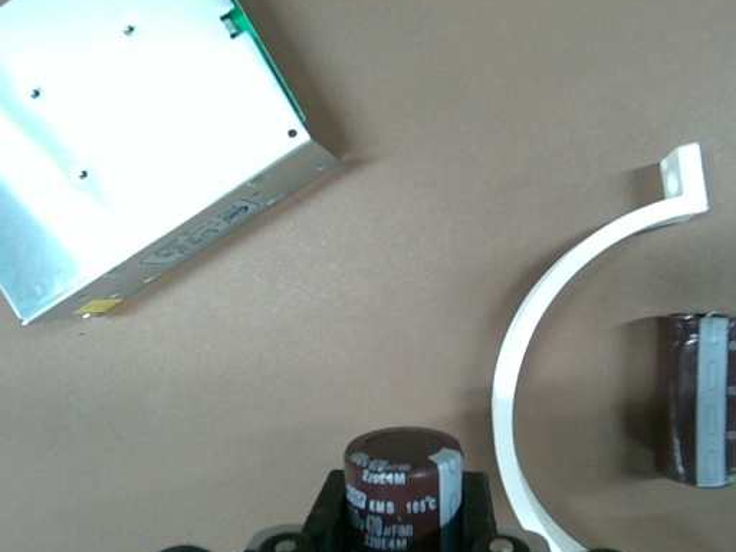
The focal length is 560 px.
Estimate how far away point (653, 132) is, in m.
0.220
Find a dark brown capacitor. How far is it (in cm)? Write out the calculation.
Location: (700, 442)
Edge pixels: (699, 486), (702, 315)
Span in pixels = √((702 - 699)² + (486 - 315)²) = 171 px
True span ≈ 6.2 cm
Distance = focal length · true span / span in pixels = 560 · 6.2 / 171 = 20.3 cm
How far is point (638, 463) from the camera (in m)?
0.230
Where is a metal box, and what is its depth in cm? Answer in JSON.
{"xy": [141, 130], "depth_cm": 19.6}
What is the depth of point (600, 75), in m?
0.221
